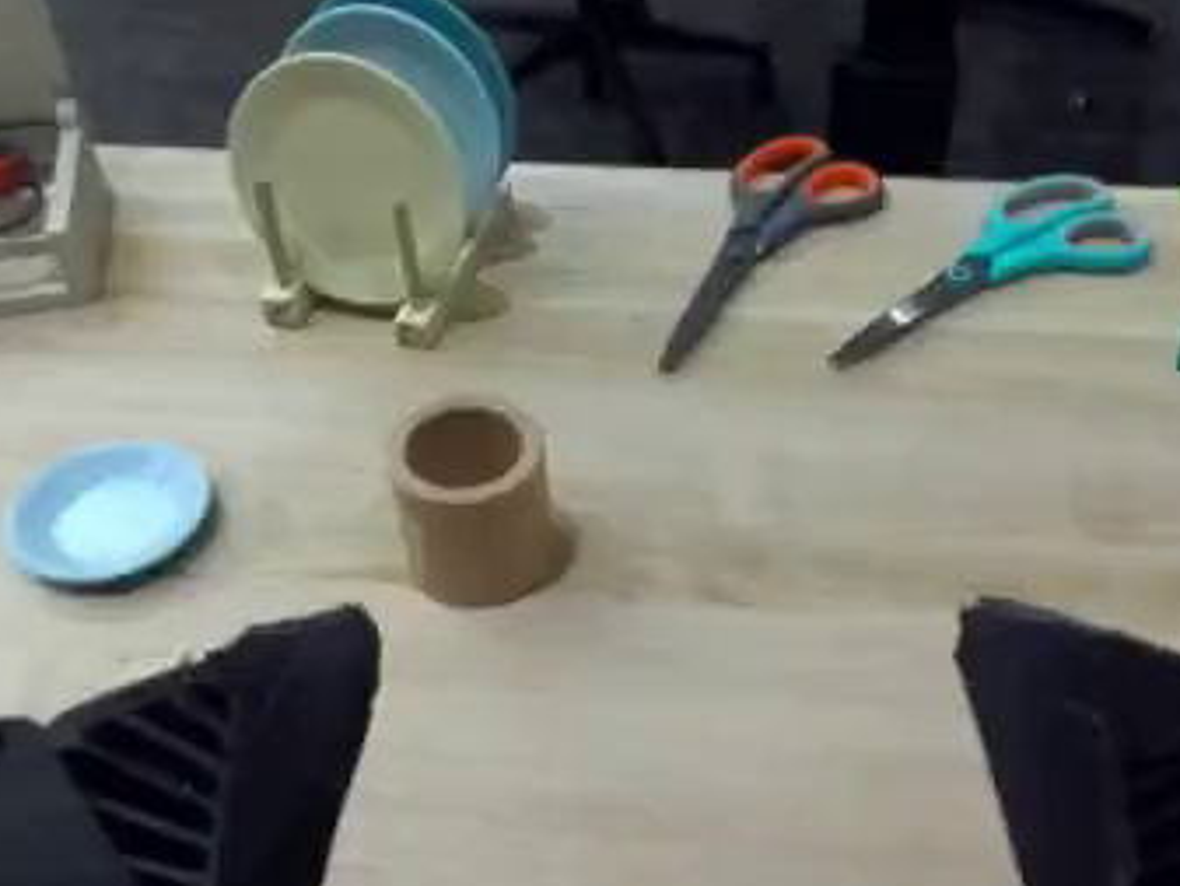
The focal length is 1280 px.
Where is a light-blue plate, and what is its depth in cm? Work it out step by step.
Location: (110, 509)
Opposite edges: (6, 526), (212, 503)
Apparent span = √((212 − 6)² + (526 − 503)²) = 207 px
Actual span ≈ 8.0 cm
Depth = focal length × actual span ÷ apparent span = 1280 × 8.0 ÷ 207 = 49.5 cm
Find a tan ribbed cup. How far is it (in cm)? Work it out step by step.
Location: (470, 471)
Opposite edges: (458, 401), (500, 599)
Apparent span = √((500 − 458)² + (599 − 401)²) = 202 px
Actual span ≈ 7.7 cm
Depth = focal length × actual span ÷ apparent span = 1280 × 7.7 ÷ 202 = 48.8 cm
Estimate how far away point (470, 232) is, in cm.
63.5
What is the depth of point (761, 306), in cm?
62.3
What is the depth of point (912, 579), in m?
0.501
